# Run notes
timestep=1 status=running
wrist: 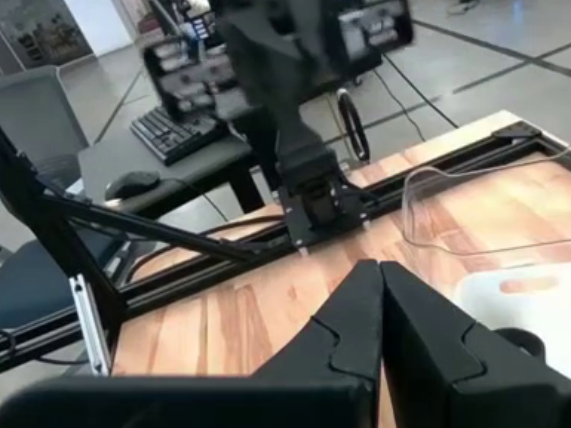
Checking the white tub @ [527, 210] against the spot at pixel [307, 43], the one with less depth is the spot at pixel [307, 43].
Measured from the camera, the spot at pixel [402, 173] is 824 mm away.
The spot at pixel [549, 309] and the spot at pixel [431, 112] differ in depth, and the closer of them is the spot at pixel [549, 309].
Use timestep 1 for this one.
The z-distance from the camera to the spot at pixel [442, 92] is 3282 mm.
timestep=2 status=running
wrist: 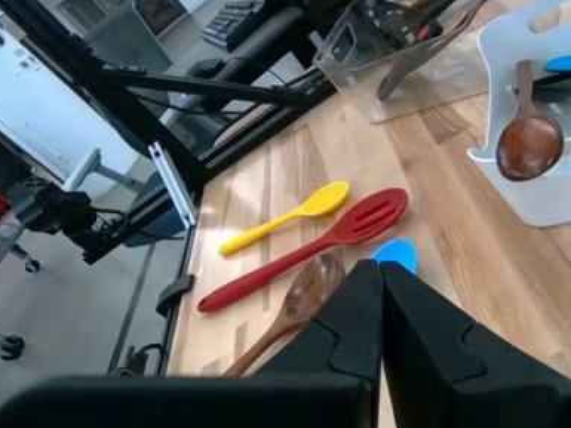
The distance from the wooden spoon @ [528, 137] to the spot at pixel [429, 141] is 228 mm.
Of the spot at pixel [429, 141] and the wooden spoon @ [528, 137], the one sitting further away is the spot at pixel [429, 141].
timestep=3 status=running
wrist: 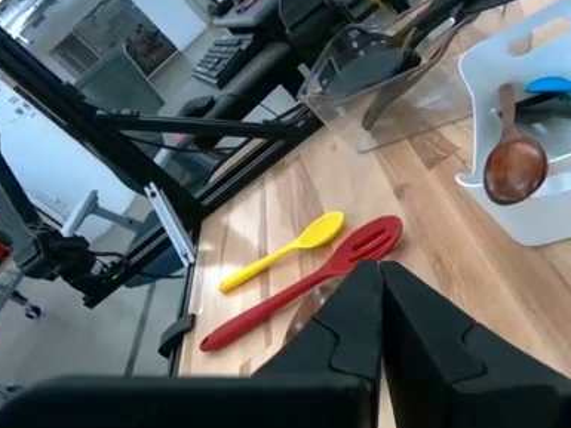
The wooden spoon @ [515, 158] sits 286 mm from the camera.
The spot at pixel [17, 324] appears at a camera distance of 4258 mm.
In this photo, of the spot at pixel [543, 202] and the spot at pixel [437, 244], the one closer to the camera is the spot at pixel [543, 202].
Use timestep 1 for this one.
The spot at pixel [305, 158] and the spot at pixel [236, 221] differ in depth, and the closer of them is the spot at pixel [305, 158].
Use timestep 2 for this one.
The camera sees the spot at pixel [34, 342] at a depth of 3495 mm.
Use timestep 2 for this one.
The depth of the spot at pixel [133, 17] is 1813 mm.
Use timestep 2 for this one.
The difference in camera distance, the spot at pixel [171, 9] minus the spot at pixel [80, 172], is 3492 mm.
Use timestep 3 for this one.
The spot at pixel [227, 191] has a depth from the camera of 836 mm.
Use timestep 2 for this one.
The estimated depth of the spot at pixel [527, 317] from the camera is 302 mm.
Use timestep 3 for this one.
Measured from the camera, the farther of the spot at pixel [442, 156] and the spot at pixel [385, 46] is the spot at pixel [385, 46].
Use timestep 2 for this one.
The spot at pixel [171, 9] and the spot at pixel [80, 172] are 4129 mm apart.
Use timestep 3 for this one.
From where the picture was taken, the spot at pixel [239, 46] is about 1190 mm away.
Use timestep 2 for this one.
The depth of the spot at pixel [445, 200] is 427 mm.
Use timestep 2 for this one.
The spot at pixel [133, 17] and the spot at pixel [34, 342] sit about 2590 mm from each other.
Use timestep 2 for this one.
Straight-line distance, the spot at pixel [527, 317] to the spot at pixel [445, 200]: 149 mm.
